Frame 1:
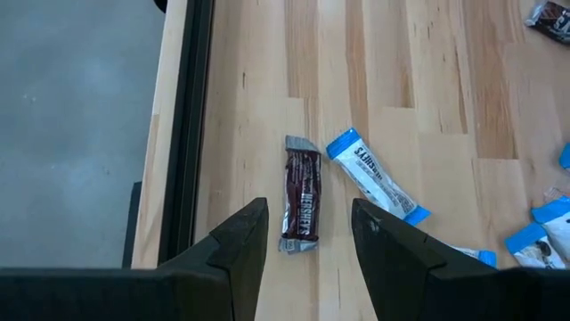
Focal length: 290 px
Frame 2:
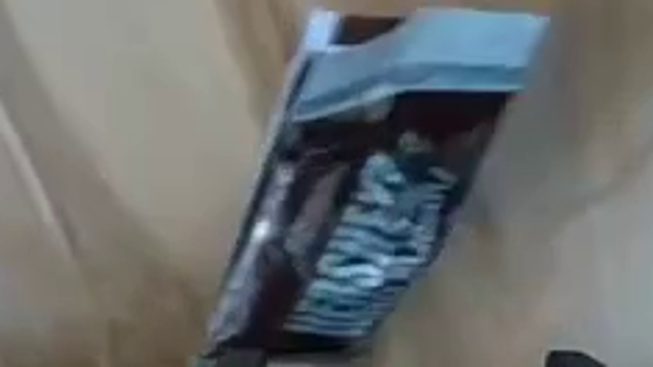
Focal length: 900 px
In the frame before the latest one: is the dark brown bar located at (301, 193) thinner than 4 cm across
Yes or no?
Yes.

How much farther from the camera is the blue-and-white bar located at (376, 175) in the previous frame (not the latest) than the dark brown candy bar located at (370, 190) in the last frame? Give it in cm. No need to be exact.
10 cm.

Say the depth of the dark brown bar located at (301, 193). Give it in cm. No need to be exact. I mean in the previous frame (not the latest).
About 22 cm.

